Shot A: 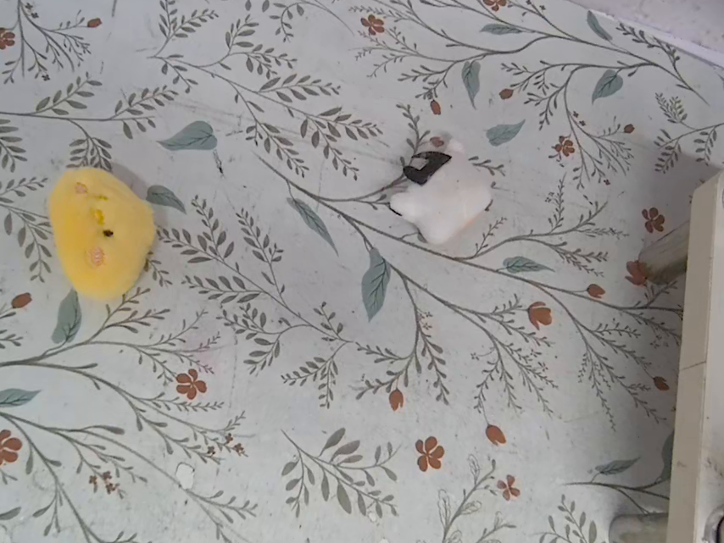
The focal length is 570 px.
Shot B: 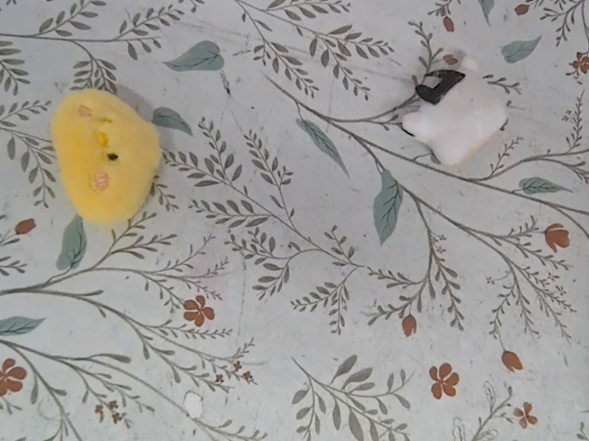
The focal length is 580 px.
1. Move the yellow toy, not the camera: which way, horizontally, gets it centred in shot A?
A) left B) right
B
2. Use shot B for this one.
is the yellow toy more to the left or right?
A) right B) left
B
